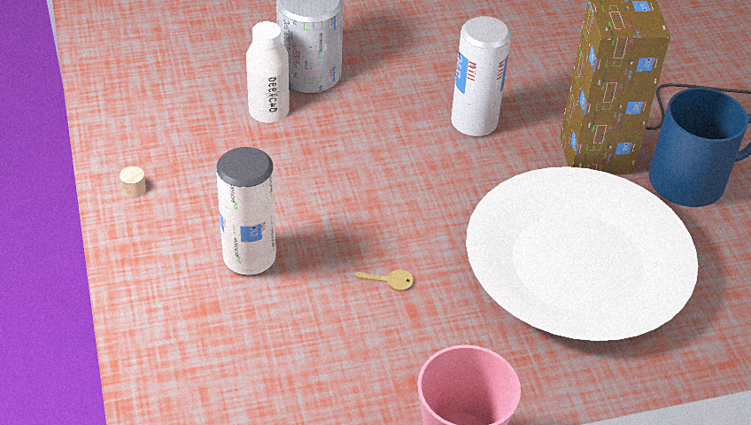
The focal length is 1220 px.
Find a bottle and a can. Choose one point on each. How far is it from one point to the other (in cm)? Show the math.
Bottle: at (267, 74), depth ≈ 131.9 cm
Can: at (480, 75), depth ≈ 129.8 cm
Gap in the image plane ≈ 22.9 cm
Depth gap = 131.9 - 129.8 = 2.1 cm
Straight-line distance = √(gap in the image plane² + depth gap²) = √(22.9² + 2.1²) = 23.0 cm
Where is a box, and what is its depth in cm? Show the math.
Location: (614, 84)
Opposite edges: (572, 75), (654, 92)
Size in pixels = √((654 - 572)² + (92 - 75)²) = 84 px
True size ≈ 9.0 cm
Distance from the camera = focal length × true size / size in pixels = 1220 × 9.0 / 84 = 130.7 cm
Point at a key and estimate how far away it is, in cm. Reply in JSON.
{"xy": [392, 280], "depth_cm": 121.5}
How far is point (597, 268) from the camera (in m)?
1.24
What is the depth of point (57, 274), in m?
2.05
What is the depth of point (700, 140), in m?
1.24
